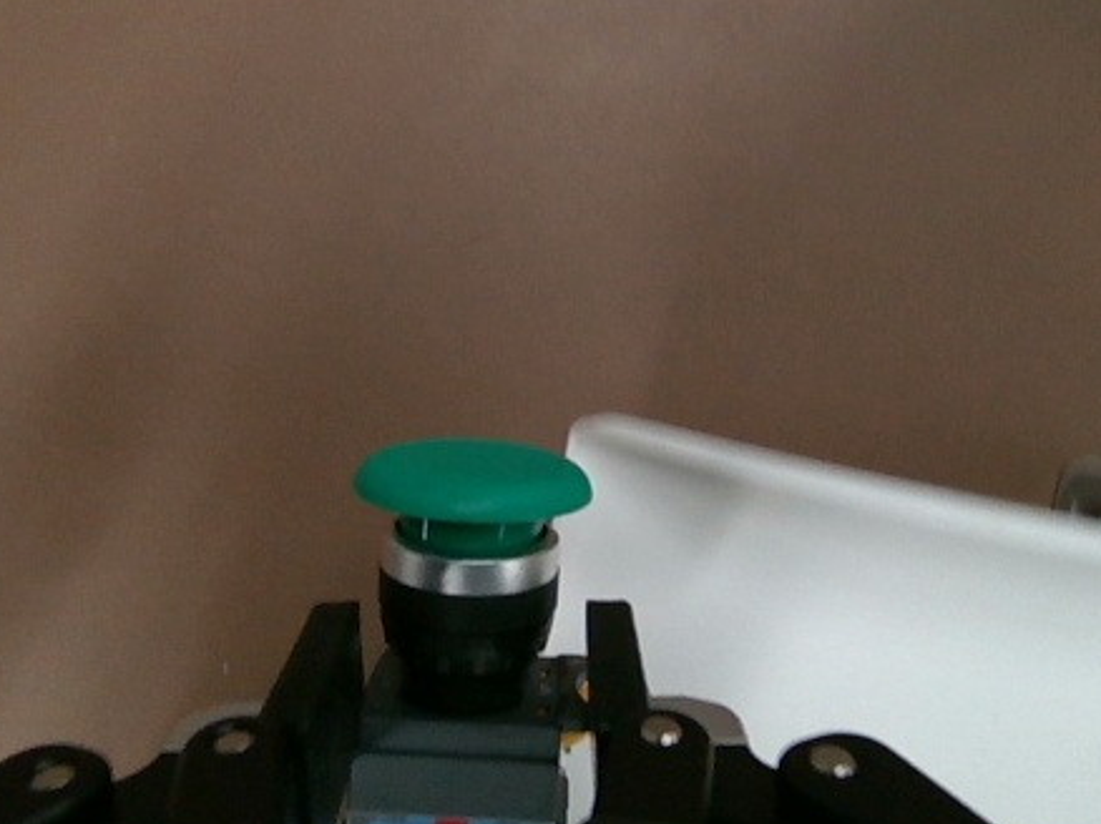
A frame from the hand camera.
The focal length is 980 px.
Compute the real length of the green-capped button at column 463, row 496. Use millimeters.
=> Approx. 35 mm.
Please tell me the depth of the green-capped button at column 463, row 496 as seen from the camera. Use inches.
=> Approx. 5.8 in.
